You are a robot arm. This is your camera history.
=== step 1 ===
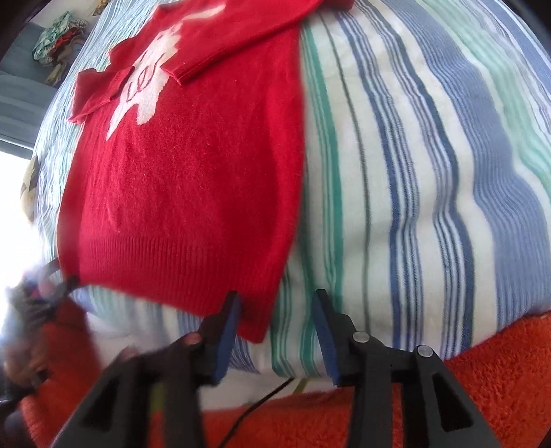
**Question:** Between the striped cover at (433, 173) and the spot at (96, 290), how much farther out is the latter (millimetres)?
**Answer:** 75

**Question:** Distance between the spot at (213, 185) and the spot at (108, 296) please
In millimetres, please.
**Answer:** 171

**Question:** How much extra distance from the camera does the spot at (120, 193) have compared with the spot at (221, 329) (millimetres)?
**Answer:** 94

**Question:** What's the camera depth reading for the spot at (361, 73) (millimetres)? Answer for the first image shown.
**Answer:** 135

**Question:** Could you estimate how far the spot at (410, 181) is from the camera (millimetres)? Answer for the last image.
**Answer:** 115

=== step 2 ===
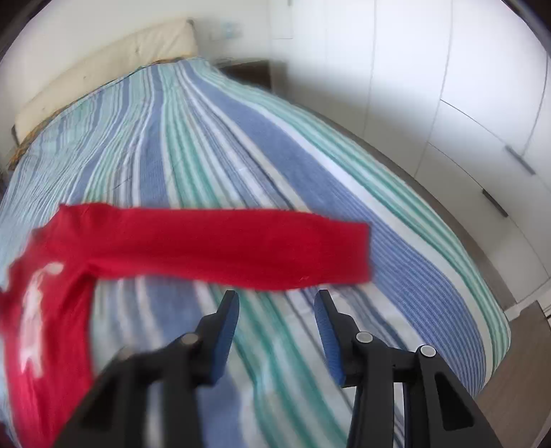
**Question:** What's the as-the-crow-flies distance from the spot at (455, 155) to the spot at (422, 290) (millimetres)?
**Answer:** 885

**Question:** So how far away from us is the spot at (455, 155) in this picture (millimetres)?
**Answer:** 682

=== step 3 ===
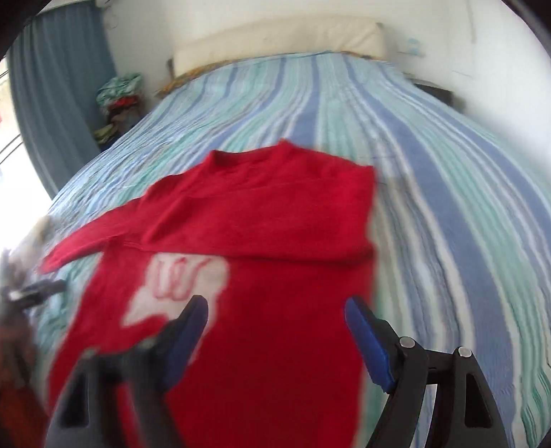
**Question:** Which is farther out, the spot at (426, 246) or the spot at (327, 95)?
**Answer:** spot at (327, 95)

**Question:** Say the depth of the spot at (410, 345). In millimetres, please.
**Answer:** 63

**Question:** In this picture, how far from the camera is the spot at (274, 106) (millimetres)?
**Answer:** 680

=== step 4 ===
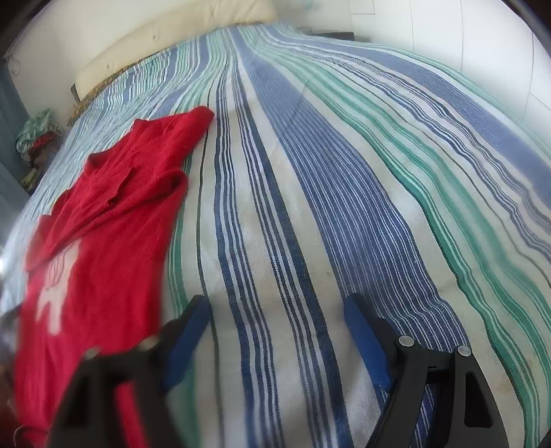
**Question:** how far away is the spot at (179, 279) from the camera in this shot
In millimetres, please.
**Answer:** 121

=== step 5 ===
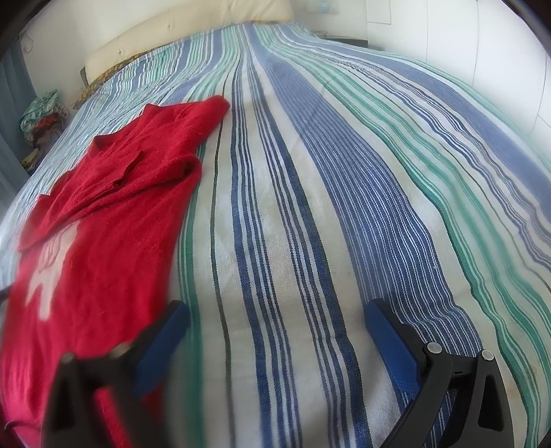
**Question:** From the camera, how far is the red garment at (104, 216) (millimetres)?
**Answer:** 148

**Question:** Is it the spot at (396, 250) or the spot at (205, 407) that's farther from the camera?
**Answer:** spot at (396, 250)

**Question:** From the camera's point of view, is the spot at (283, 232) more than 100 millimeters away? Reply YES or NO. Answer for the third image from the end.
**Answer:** YES.

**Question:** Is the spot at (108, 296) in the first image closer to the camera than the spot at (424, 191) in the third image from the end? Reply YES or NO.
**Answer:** YES.

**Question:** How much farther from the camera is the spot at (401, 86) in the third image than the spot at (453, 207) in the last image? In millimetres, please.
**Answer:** 628

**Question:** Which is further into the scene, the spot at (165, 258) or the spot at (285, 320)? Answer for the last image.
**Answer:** spot at (165, 258)

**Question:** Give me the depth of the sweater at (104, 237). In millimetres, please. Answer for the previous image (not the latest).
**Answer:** 154

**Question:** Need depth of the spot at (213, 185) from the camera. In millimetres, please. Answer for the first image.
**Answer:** 149

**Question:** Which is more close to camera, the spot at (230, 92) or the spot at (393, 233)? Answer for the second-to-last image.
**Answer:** spot at (393, 233)

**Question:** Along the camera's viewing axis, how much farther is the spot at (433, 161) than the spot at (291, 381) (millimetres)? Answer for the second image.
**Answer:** 666

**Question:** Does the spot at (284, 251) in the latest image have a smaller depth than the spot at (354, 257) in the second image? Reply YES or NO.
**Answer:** YES.

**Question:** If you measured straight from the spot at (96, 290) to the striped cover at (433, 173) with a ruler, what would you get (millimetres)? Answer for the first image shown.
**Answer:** 332

